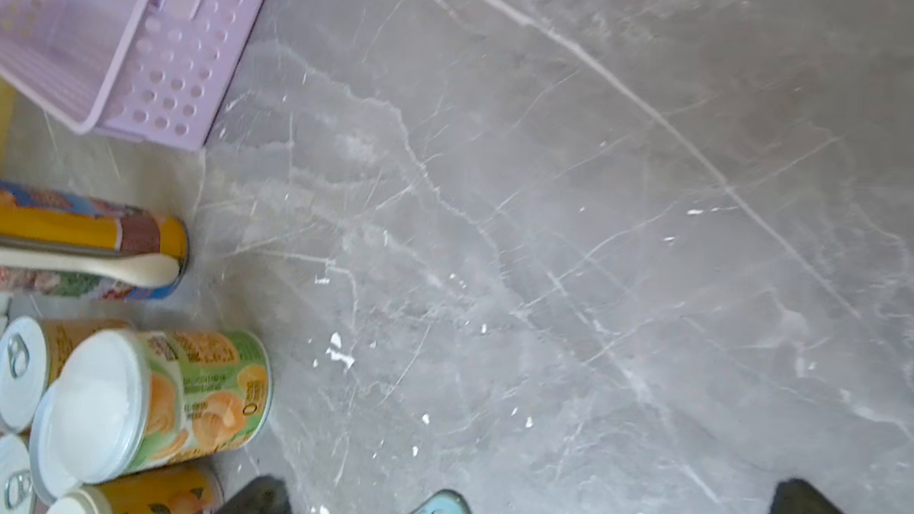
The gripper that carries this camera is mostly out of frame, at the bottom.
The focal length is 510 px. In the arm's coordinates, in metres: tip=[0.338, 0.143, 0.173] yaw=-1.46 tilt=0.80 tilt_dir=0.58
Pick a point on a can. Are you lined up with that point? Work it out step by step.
Can: at (161, 398)
Where the gripper would land if lowered vertically: (667, 408)
Offset right in the image ~ -0.264 m
Offset up in the image ~ -0.003 m
Image right, in the arm's axes = (cos(yaw), sin(yaw)) = (cos(-1.46), sin(-1.46)) = (0.111, -0.994)
Image up, in the arm's axes = (-sin(yaw), cos(yaw)) = (0.994, 0.111)
Move = offset right * image right + offset up * image up = -0.264 * (0.111, -0.994) + (-0.003) * (0.994, 0.111) = (-0.032, 0.262) m
New position = tip + move = (0.338, 0.143) + (-0.032, 0.262) = (0.306, 0.405) m
Distance to move = sqrt((-0.032)**2 + 0.262**2) = 0.264 m
Lined up (within 0.02 m)? 0.264 >= 0.02, so no
